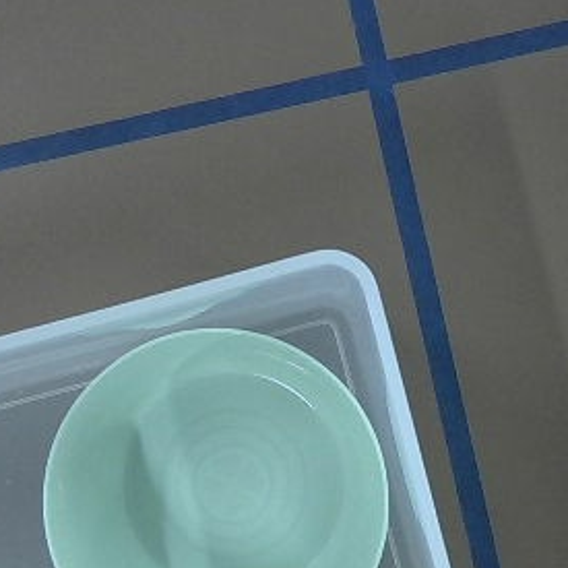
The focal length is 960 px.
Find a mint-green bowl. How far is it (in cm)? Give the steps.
Pixel: (215, 484)
Edges: (44, 502), (387, 502)
Size in the image = 387 - 44 = 343 px
True size ≈ 12.1 cm
Distance = focal length · true size / size in the image = 960 · 12.1 / 343 = 33.9 cm
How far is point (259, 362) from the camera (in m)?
0.369
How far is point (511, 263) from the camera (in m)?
0.377
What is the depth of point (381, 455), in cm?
33.3
